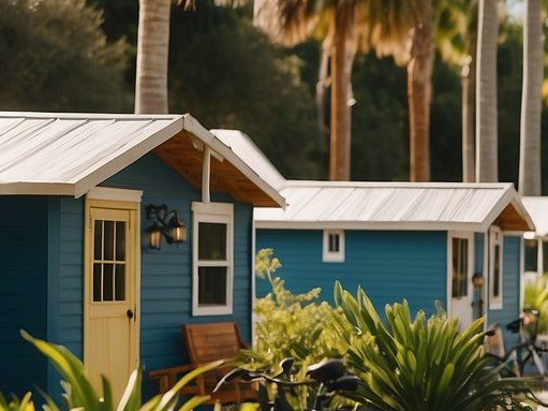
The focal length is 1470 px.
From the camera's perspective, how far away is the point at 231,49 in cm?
4125

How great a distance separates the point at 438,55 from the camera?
6138 cm

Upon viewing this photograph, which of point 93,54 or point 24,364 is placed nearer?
point 24,364

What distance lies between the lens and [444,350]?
44.4ft

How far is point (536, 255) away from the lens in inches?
1516

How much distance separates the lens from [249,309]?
1686 centimetres

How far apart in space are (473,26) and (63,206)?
32.8 m

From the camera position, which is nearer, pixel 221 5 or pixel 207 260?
pixel 207 260

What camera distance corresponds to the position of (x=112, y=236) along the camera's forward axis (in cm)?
1440

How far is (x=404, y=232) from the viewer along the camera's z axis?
900 inches

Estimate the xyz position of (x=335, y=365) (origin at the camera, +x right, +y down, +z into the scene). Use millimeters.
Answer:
(419, 1095, 10063)

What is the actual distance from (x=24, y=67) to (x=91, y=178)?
20915 mm

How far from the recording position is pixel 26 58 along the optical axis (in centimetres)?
3333

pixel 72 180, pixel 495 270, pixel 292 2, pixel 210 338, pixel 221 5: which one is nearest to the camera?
pixel 72 180

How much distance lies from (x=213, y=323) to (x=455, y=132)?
45.8 metres

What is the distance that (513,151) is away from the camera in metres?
62.3

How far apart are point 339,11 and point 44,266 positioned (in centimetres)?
2206

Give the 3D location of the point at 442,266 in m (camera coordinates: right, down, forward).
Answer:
(2.60, 0.94, 22.67)

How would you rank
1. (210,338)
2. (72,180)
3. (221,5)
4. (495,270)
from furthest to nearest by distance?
1. (221,5)
2. (495,270)
3. (210,338)
4. (72,180)

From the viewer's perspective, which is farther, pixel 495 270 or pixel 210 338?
pixel 495 270

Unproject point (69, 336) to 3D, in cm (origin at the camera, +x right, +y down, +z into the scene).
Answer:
(-189, 121, 1364)

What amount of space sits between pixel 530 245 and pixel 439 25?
8.05 m

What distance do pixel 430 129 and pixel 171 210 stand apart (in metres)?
47.2
